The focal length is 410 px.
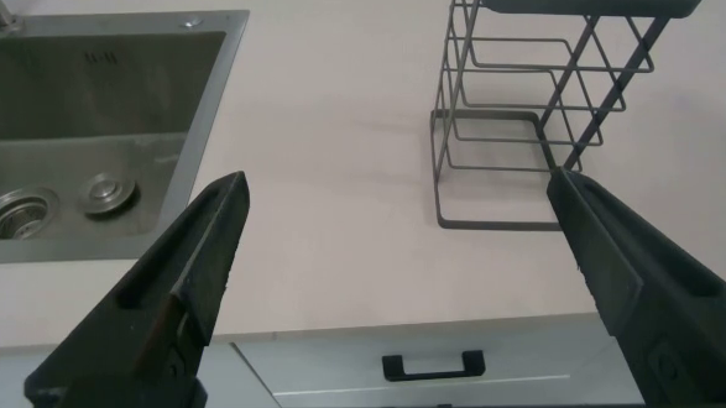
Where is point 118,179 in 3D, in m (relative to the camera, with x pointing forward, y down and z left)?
(0.594, -0.035, 0.361)

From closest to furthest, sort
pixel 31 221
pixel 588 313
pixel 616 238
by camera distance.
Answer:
pixel 616 238 → pixel 588 313 → pixel 31 221

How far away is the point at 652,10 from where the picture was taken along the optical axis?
198mm

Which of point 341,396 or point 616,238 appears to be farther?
point 341,396

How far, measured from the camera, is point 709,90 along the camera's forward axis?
454mm

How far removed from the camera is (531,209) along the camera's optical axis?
33.4 centimetres

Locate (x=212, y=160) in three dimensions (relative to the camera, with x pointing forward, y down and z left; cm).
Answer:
(37.8, -4.1, 14.1)

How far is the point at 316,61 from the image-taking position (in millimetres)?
487

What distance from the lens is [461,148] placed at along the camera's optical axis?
377 millimetres

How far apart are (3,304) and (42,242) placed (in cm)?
5.3

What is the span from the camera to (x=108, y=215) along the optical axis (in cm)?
56.9

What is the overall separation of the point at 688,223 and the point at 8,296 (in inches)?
21.13

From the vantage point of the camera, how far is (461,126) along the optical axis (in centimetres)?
40.0

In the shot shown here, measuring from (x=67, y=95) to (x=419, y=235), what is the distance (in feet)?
1.978

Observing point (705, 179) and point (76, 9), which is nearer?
point (705, 179)

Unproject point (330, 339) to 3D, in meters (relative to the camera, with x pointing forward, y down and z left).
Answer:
(0.275, 0.093, 0.022)

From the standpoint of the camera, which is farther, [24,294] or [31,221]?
[31,221]

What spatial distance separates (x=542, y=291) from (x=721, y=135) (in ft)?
0.986

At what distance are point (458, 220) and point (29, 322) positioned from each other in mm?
320

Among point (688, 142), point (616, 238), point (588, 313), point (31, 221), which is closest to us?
point (616, 238)

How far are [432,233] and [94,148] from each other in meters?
0.596

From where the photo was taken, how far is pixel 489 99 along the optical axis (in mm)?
438

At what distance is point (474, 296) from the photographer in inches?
11.18
